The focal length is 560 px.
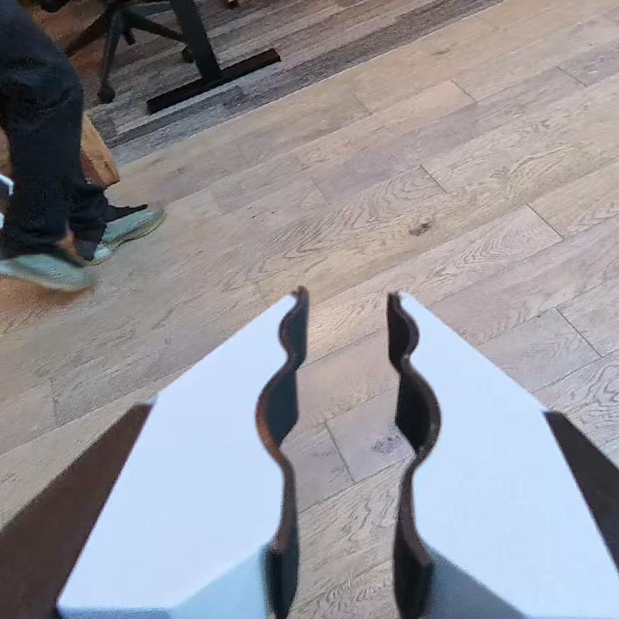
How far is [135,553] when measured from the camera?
0.070 metres

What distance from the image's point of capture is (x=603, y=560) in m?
0.064

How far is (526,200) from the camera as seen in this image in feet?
5.003

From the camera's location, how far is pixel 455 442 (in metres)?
0.084

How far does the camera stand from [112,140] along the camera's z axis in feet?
7.465

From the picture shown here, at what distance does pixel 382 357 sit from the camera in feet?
4.349

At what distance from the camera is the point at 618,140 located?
62.34 inches

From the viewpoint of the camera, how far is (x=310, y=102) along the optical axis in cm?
211.7
